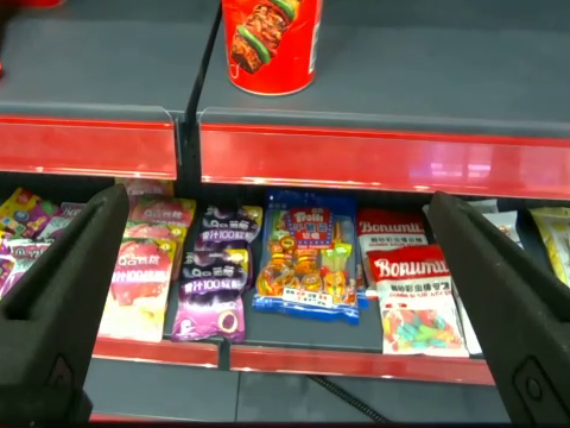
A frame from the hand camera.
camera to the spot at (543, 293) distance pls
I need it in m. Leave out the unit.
0.093
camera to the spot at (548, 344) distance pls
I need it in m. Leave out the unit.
0.081
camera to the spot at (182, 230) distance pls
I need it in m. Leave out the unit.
0.665
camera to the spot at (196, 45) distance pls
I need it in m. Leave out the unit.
0.318
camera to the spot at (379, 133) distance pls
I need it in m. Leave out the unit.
0.256
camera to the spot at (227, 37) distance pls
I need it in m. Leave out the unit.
0.261
